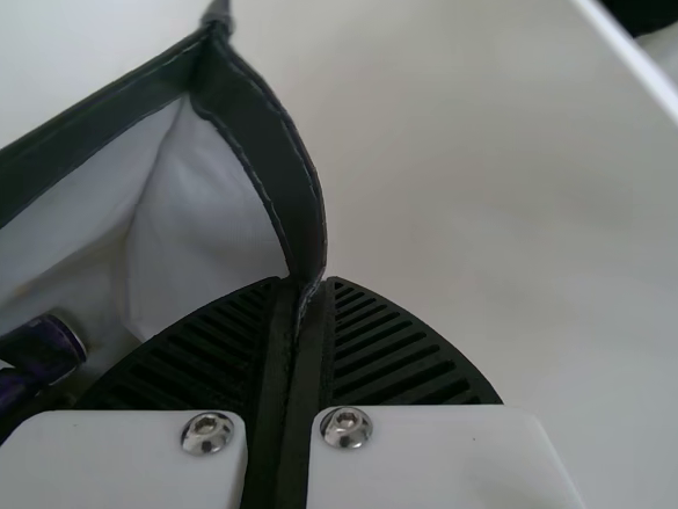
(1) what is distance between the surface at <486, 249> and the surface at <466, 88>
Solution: approx. 15.9 cm
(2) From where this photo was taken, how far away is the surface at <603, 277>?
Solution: approx. 35.4 cm
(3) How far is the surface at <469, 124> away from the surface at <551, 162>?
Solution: approx. 7.8 cm
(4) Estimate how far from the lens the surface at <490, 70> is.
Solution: approx. 42.7 cm
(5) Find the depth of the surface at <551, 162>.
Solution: approx. 38.9 cm
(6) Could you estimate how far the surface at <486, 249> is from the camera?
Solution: approx. 37.5 cm
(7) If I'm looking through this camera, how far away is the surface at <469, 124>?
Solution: approx. 41.3 cm
